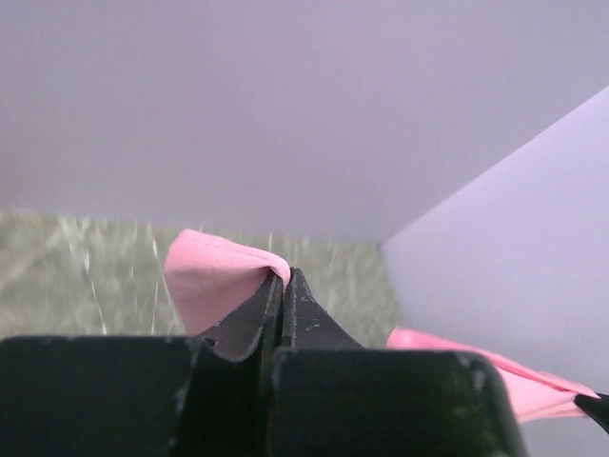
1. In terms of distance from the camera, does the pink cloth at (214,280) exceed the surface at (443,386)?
yep
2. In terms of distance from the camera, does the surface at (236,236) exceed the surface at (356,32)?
yep
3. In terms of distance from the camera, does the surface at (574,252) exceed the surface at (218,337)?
yep
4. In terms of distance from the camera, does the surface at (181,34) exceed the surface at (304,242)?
nope
